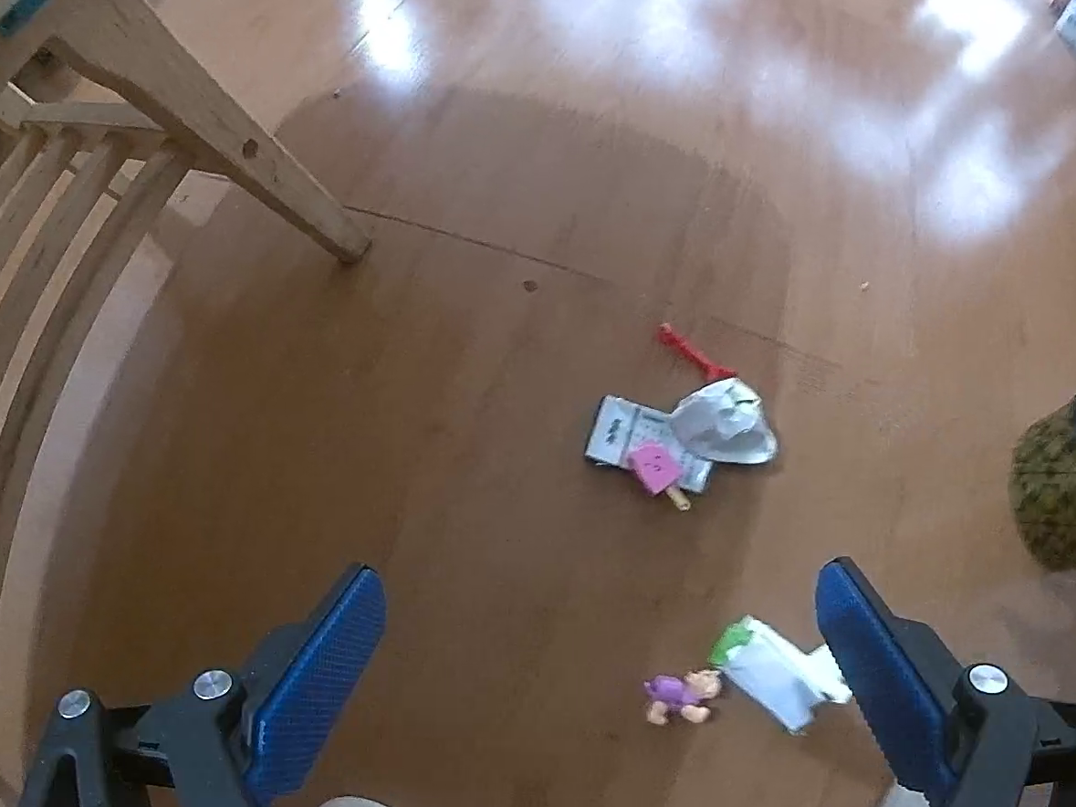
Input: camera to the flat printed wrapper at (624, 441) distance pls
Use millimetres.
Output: Approx. 458 mm.
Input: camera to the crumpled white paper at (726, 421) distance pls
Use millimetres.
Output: Approx. 426 mm.
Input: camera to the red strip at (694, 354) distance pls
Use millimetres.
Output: Approx. 502 mm.
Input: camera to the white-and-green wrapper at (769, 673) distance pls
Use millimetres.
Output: Approx. 397 mm.
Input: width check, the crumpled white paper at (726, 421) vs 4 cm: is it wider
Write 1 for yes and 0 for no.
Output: 1
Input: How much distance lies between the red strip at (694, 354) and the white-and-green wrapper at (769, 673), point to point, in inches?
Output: Approx. 11.2 in.
